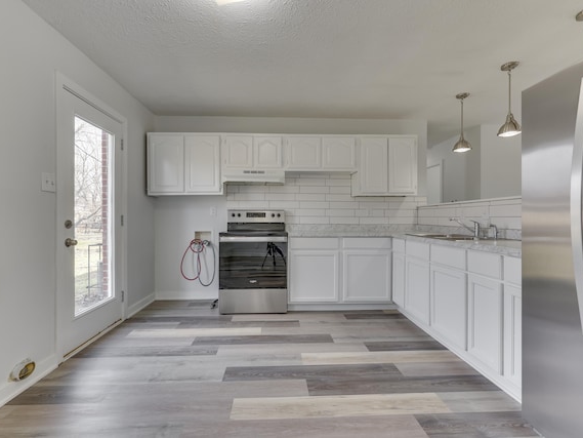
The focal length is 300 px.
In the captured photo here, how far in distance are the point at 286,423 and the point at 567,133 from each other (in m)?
1.86

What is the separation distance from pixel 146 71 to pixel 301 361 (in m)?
2.73

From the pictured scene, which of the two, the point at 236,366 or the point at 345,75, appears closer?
the point at 236,366

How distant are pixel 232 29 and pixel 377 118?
2406 mm

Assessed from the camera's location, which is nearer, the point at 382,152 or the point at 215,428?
the point at 215,428

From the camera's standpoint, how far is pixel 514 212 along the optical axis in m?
2.45

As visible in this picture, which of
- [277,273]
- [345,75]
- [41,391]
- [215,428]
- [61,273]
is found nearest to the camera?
[215,428]

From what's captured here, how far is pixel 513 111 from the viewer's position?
3726 mm

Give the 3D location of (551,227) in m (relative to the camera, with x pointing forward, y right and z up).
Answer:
(1.36, 1.15, -0.04)

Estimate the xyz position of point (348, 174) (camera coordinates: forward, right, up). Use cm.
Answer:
(387, 73, 56)

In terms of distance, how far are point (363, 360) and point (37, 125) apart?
2.72 metres

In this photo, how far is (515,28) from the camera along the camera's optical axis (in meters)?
2.06

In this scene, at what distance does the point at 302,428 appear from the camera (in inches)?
59.8

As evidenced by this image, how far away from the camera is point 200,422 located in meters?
1.54

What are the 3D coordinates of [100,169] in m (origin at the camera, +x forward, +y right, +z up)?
(2.64, -1.70, 0.44)

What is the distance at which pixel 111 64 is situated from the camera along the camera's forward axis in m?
2.49

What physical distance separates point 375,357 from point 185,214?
8.88ft

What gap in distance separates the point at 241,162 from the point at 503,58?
258 cm

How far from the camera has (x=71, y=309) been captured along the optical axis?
2.22 meters

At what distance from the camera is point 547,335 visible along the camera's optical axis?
139cm

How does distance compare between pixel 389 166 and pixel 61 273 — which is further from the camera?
pixel 389 166

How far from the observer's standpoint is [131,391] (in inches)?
71.1

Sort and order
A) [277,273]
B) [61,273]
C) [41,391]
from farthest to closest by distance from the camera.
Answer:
[277,273] → [61,273] → [41,391]
